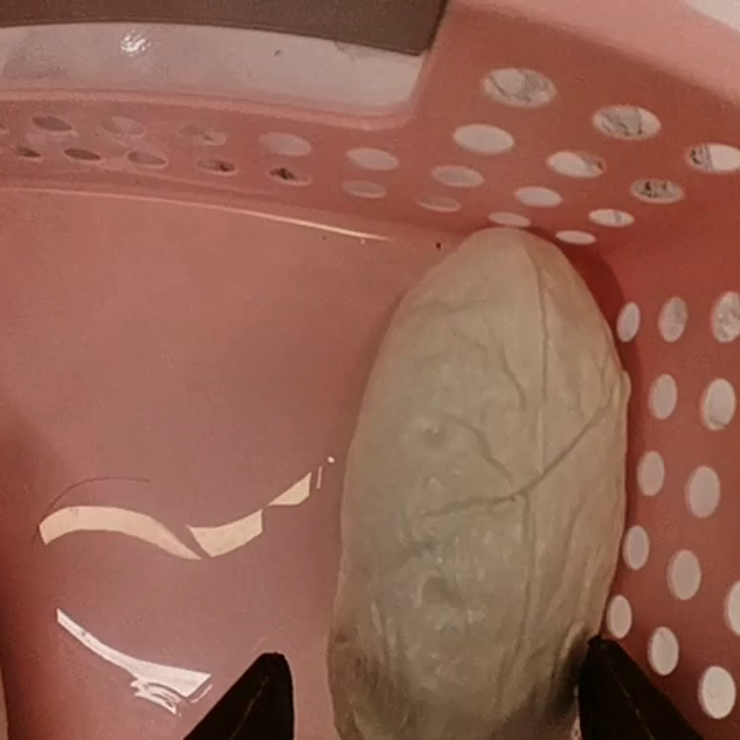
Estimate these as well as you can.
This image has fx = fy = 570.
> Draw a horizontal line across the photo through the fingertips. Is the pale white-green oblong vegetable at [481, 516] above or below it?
above
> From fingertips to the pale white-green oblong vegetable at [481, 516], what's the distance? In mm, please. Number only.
37
